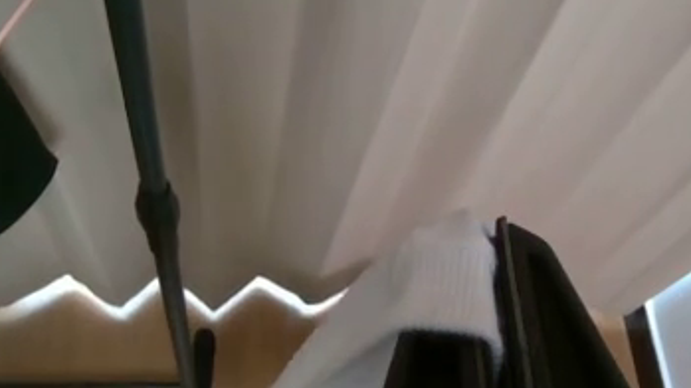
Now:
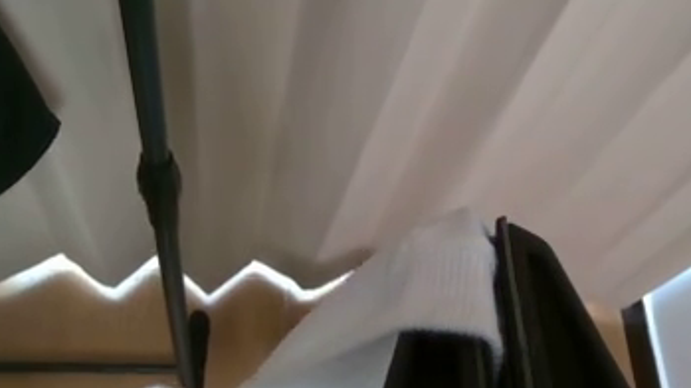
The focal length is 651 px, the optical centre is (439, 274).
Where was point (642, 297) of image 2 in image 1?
[644, 303]
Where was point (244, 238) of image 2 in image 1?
[247, 256]
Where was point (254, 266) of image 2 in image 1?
[258, 281]
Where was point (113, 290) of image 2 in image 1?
[119, 309]
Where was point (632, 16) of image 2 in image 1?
[621, 31]
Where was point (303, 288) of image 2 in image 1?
[307, 302]
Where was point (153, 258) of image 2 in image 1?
[155, 281]
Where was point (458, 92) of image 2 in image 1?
[452, 108]
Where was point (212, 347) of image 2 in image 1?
[218, 364]
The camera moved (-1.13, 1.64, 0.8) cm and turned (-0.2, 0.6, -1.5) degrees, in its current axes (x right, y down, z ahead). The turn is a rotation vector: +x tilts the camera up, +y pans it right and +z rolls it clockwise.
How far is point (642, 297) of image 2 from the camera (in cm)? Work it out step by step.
Match in image 1: (644, 303)
Lens distortion: small
With the camera's turn undone = (644, 303) rotated by (0.2, -0.6, 1.5) degrees = (636, 306)
Parallax in y = 306 - 297 = 9 px, too small to triangulate
Estimated depth: about 157.4 cm
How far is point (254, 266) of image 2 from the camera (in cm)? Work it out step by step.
Match in image 1: (258, 281)
Lens distortion: small
With the camera's turn undone = (258, 281) rotated by (0.2, -0.6, 1.5) degrees = (251, 274)
Parallax in y = 274 - 266 = 8 px, too small to triangulate
Estimated depth: about 139.9 cm
